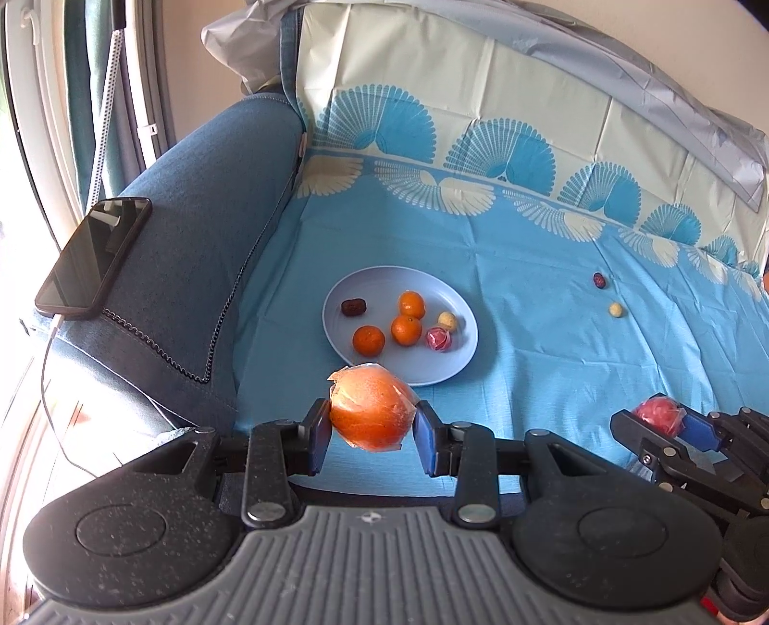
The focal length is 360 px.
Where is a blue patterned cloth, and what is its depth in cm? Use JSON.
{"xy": [553, 363], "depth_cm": 45.7}
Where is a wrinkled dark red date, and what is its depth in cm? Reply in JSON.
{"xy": [351, 306], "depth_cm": 45.9}
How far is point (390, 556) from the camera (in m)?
0.05
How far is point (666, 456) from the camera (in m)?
0.12
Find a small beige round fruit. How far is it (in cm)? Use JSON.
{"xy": [447, 319], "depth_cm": 46.2}
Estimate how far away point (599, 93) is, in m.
0.59
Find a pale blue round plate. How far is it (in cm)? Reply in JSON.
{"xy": [417, 365], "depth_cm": 42.7}
